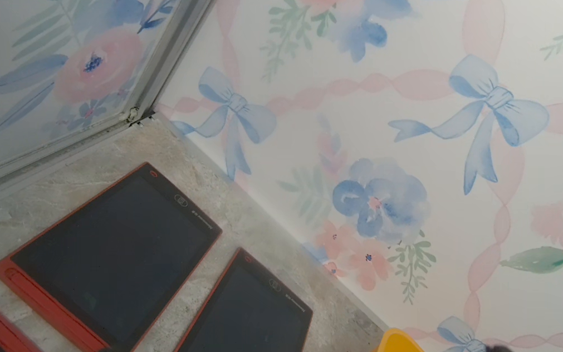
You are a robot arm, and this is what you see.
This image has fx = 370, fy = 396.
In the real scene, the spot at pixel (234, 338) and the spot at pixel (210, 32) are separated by 40.3 centimeters, point to point.
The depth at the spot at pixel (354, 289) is 67.0 centimeters.
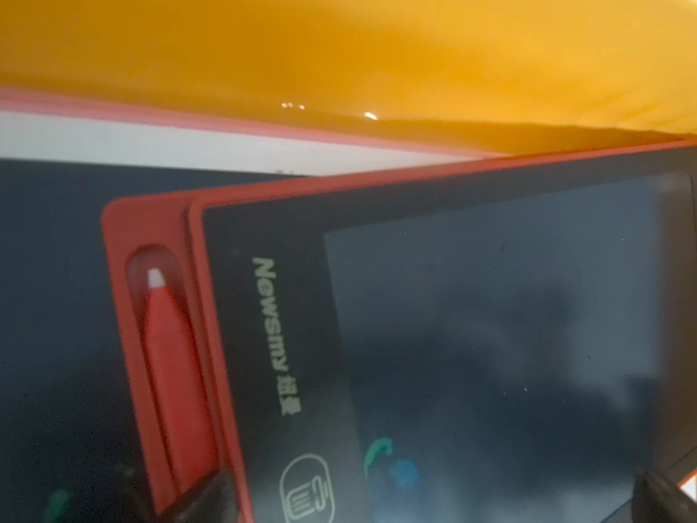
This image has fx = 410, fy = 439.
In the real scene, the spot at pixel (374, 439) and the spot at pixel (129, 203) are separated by 7.6 centimeters, point to point.
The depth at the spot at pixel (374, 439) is 10.9 centimeters.
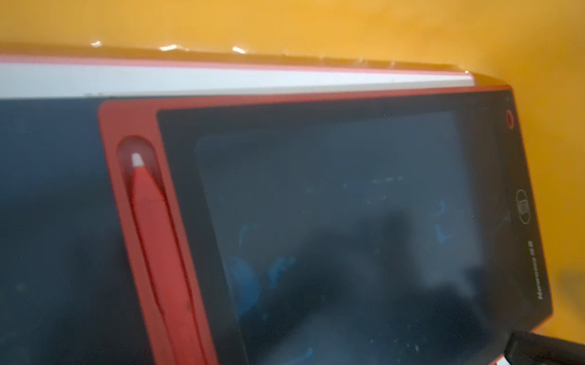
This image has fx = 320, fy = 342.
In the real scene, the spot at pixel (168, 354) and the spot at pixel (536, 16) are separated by 21.4 centimeters, point to point.
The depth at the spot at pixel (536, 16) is 15.8 centimeters.
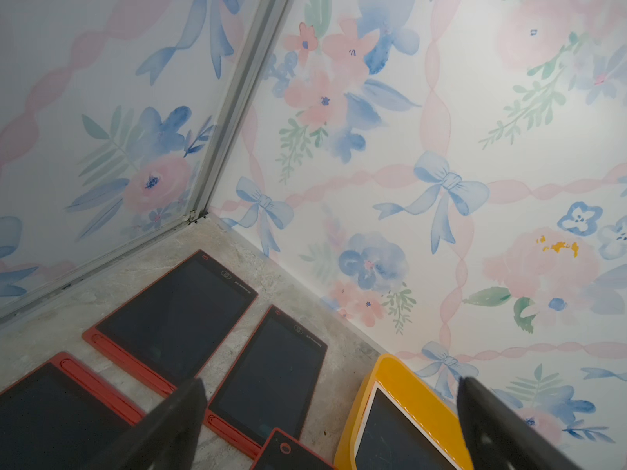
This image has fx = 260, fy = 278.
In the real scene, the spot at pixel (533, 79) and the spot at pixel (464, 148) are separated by 12.1 centimeters, point to point.
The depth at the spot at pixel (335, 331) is 58.7 centimeters.
